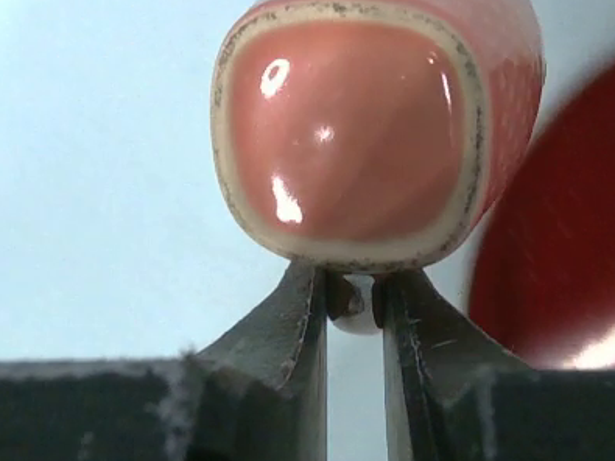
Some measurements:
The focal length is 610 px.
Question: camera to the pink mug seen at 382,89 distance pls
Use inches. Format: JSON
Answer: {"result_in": 3.1}

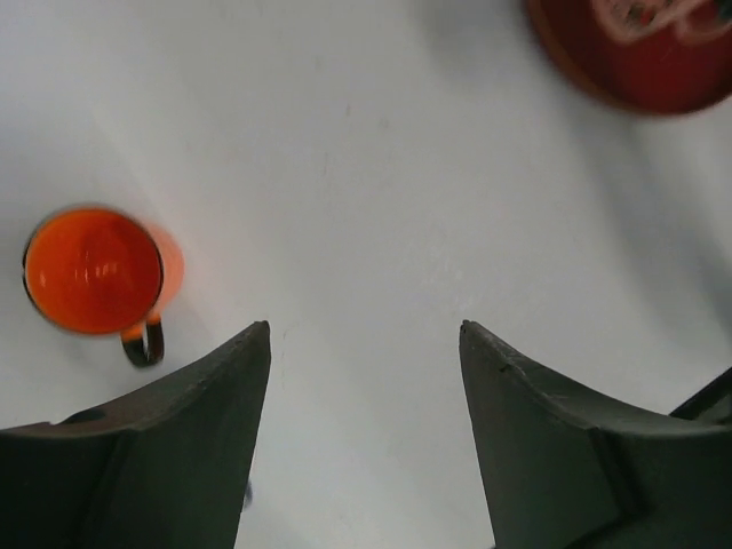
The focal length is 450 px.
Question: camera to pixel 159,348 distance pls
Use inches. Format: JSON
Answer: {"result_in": 13.8}

